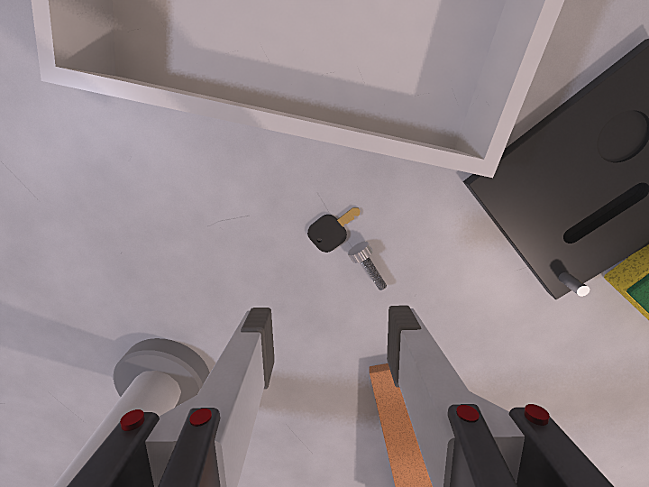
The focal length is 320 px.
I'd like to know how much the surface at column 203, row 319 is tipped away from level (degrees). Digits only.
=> 0
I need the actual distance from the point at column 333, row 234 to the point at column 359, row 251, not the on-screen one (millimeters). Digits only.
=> 26
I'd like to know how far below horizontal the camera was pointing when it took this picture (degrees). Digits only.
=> 68
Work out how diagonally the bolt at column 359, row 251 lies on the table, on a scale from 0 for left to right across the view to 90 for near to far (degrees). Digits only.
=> 58
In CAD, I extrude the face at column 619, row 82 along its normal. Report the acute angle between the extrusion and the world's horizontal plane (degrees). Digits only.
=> 90
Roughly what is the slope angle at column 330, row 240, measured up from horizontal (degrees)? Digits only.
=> 0
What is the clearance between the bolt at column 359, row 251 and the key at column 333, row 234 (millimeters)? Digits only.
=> 8
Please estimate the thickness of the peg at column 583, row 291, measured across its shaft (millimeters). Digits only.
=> 9
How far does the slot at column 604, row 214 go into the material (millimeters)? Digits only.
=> 9
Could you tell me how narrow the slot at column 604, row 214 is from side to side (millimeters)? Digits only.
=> 13
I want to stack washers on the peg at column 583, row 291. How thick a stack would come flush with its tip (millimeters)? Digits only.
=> 22
